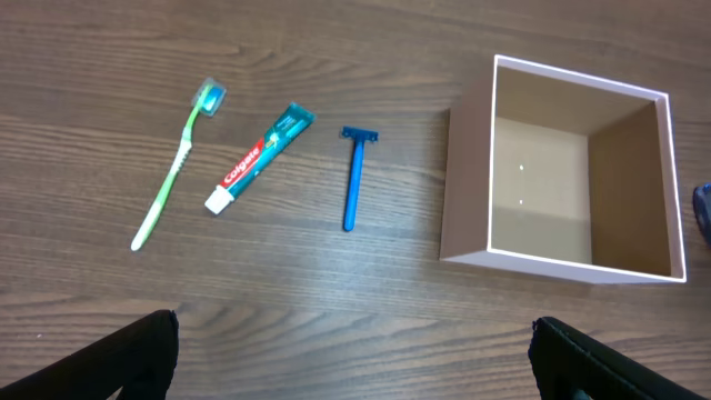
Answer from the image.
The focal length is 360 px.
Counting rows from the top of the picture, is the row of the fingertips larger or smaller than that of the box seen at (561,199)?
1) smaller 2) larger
2
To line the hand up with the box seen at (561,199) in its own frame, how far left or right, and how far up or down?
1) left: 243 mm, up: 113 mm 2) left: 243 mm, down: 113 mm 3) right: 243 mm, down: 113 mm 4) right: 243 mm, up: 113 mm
3
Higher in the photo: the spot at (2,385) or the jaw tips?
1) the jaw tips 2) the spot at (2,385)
1
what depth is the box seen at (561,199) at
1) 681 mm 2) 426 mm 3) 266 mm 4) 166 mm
2
